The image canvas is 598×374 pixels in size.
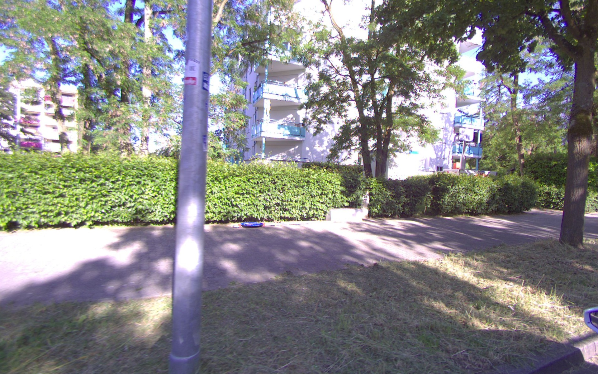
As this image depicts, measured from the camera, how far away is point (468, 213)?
39.8 feet

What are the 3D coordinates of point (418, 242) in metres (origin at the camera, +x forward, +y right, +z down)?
(6.62, 2.52, 1.10)

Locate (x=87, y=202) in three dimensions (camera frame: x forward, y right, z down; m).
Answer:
(6.32, -4.42, 0.26)

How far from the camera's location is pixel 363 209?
32.4 ft

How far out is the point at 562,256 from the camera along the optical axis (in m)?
5.41

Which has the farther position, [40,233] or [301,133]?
[301,133]

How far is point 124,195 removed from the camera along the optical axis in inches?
256

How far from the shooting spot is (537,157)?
17.9m

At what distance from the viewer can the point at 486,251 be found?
583 cm

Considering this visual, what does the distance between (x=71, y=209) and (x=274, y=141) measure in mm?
19990

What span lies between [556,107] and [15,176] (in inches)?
1118

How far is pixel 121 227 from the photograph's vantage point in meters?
6.57

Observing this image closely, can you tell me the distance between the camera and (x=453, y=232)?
7.87 meters

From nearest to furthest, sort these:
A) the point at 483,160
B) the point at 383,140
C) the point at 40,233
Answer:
1. the point at 40,233
2. the point at 383,140
3. the point at 483,160

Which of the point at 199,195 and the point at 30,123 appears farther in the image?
the point at 30,123

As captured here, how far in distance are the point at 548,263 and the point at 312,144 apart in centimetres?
2067

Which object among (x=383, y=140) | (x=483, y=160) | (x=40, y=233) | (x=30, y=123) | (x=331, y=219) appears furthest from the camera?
(x=30, y=123)

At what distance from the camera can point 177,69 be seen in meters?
1.83

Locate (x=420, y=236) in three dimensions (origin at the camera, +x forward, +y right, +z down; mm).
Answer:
(7296, 2836, 1074)

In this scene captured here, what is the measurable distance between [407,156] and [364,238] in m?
15.3

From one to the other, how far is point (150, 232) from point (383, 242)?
4798 millimetres

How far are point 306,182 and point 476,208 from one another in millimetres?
7889

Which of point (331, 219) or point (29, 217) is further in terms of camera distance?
point (331, 219)
